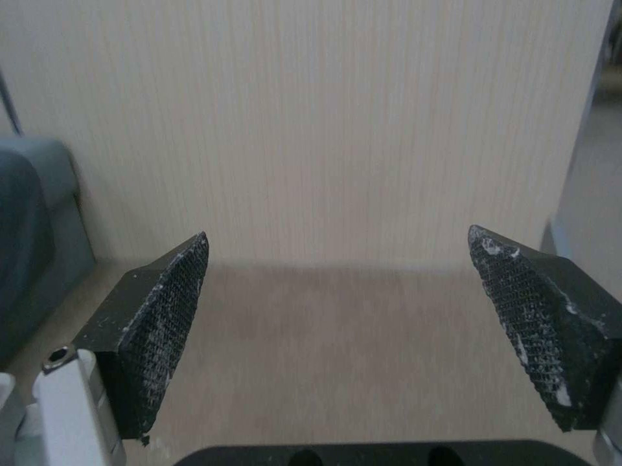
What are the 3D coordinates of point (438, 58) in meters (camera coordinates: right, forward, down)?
(0.245, 0.610, -0.259)

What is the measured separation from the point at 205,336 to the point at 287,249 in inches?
10.56

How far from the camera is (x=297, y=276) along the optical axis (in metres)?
0.751

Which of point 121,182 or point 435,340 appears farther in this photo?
point 121,182

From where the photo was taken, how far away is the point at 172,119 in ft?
2.336

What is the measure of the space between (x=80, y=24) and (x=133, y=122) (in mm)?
164

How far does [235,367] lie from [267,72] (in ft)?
1.456

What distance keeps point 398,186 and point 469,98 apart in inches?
7.84

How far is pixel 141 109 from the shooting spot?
70.6 centimetres

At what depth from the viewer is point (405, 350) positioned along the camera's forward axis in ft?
1.939

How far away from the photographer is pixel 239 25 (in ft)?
2.019

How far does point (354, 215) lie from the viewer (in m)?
0.792

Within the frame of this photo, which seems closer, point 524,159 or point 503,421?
point 503,421

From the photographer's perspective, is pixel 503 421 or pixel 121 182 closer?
pixel 503 421

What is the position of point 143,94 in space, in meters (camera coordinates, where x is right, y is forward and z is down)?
(-0.370, 0.690, -0.235)

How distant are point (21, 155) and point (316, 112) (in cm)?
60.7

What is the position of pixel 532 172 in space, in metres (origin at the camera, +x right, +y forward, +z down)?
(0.491, 0.701, -0.107)

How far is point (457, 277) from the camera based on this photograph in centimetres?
72.6

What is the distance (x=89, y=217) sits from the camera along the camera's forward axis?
0.840 meters

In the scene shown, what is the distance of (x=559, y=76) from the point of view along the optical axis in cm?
60.4

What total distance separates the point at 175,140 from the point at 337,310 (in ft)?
1.558
